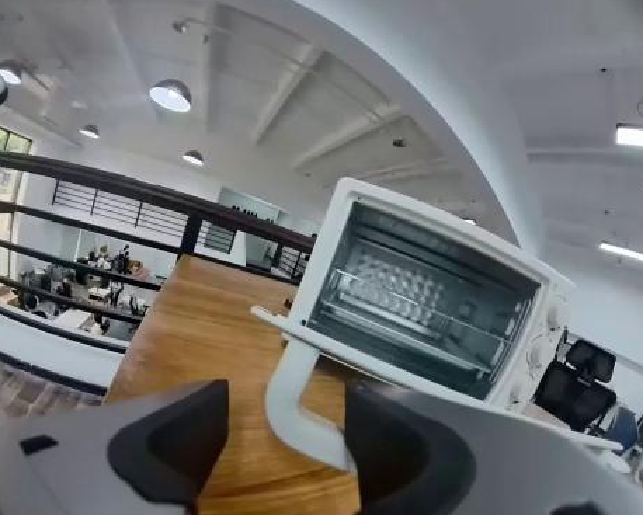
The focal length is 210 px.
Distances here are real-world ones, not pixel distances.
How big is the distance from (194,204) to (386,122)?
369.0 centimetres

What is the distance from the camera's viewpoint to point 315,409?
0.197 meters

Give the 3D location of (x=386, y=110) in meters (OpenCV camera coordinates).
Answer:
(1.128, -2.414, 3.165)

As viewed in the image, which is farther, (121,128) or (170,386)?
(121,128)

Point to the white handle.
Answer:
[288,396]

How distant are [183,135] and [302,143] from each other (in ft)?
10.318

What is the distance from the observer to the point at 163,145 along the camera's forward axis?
14.227 feet

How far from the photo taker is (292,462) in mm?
120

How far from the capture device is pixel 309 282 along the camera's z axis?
0.954 ft

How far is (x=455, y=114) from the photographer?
1384mm

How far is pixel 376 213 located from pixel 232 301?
333mm

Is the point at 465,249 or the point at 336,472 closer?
the point at 336,472

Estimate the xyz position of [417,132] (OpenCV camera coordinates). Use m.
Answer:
(1.653, -2.093, 3.276)

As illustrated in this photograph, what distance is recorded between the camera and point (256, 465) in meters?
0.106

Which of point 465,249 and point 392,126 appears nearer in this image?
point 465,249

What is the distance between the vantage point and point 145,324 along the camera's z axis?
200 millimetres

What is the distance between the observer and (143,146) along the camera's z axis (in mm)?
4084

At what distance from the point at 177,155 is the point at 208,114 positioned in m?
1.375
